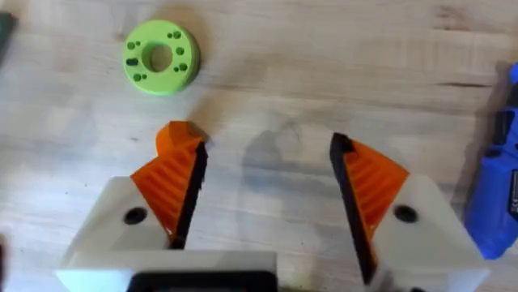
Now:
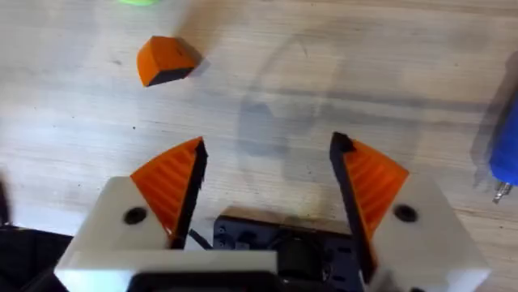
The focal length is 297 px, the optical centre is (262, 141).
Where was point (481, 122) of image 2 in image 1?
[451, 201]
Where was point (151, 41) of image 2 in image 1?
[169, 125]
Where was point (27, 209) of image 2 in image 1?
[22, 275]
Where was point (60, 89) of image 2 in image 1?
[79, 160]
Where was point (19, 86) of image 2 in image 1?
[41, 156]
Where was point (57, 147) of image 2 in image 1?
[65, 213]
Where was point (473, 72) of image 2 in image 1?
[438, 158]
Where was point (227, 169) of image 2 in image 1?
[225, 239]
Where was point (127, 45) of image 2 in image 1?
[145, 124]
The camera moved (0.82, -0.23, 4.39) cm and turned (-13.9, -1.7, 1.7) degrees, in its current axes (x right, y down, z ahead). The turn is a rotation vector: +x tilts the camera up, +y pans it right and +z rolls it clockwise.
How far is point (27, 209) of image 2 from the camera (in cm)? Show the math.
Match in image 1: (22, 275)
Lens distortion: small
Corrected for the turn = (22, 275) rotated by (13.9, 1.7, -1.7) degrees = (56, 200)
Disparity in x = 56 − 27 = 29 px
Pixels from centre = 56 − 262 = -206 px
Depth = (focal length × move right − pixels from centre × move ahead) ÷ disparity = (297 × 0.82 − (-206) × 4.39) ÷ 29 = (243.54 − (-904.34)) ÷ 29 = 1147.88 ÷ 29 = 39.6 cm
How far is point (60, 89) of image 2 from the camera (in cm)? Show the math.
Match in image 1: (79, 160)
Lens distortion: small
Corrected for the turn = (79, 160) rotated by (13.9, 1.7, -1.7) degrees = (88, 93)
Disparity in x = 88 − 60 = 28 px
Pixels from centre = 88 − 262 = -174 px
Depth = (focal length × move right − pixels from centre × move ahead) ÷ disparity = (297 × 0.82 − (-174) × 4.39) ÷ 28 = (243.54 − (-763.86)) ÷ 28 = 1007.4 ÷ 28 = 36.0 cm
